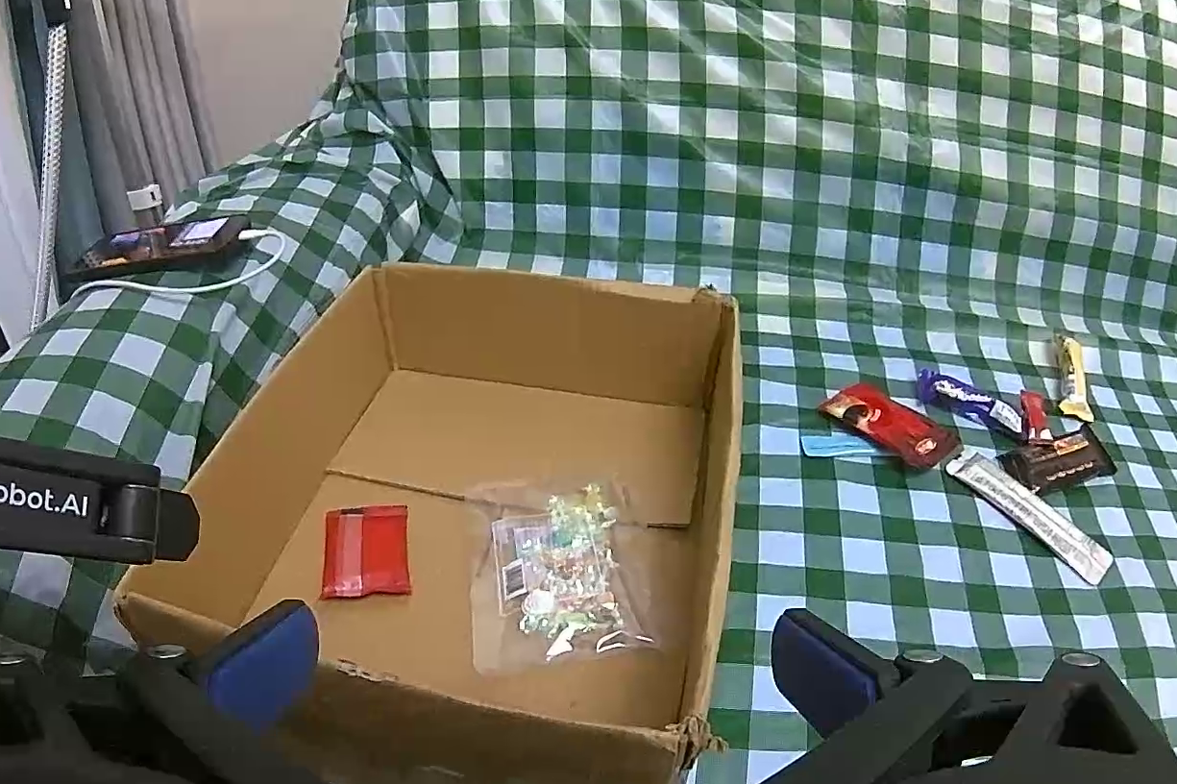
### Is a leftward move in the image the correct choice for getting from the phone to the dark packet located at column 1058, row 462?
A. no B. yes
A. no

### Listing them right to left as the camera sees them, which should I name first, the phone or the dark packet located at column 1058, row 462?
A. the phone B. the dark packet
B. the dark packet

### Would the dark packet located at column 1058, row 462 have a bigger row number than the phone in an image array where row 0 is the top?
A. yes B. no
A. yes

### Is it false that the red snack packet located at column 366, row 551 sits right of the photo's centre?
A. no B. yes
B. yes

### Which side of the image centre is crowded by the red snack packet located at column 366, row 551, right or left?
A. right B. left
B. left

